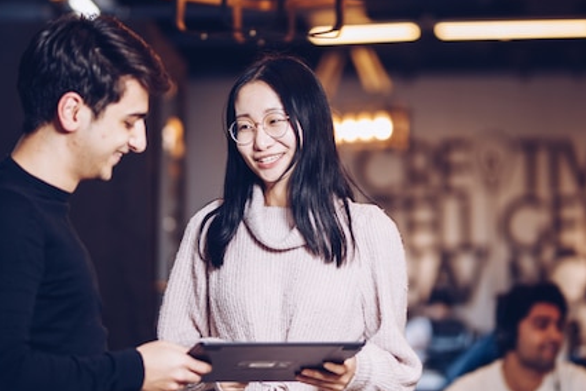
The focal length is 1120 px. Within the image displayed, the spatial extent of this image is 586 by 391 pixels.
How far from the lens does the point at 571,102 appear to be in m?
10.2

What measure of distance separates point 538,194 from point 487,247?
0.66 metres

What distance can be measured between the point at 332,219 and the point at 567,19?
5609 millimetres

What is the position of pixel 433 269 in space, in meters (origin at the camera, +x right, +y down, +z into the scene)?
(1.29, 0.67, 10.20)

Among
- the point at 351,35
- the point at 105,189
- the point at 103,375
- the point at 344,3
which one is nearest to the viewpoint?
the point at 103,375

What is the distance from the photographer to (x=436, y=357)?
31.6ft

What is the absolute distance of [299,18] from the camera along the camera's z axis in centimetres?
903

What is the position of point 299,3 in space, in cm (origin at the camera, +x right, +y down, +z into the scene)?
(2, -71, 415)

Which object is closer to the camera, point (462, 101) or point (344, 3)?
point (344, 3)

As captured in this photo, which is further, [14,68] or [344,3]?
[14,68]

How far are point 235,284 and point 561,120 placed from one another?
8200mm

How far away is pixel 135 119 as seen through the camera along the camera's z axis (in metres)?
2.20

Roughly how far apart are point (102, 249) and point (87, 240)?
90 mm

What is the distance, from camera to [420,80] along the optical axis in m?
10.5

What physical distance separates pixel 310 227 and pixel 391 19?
21.0 ft

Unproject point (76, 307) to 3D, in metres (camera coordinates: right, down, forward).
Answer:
(-0.40, 0.21, 2.06)

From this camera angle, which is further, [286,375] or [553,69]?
[553,69]

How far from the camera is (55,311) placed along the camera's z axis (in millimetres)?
2029

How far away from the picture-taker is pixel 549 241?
10110mm

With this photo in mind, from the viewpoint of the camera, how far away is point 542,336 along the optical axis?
5.05 m

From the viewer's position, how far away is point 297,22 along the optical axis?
9134mm

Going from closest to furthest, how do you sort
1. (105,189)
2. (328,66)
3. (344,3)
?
(344,3)
(105,189)
(328,66)

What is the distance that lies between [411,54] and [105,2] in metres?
2.90
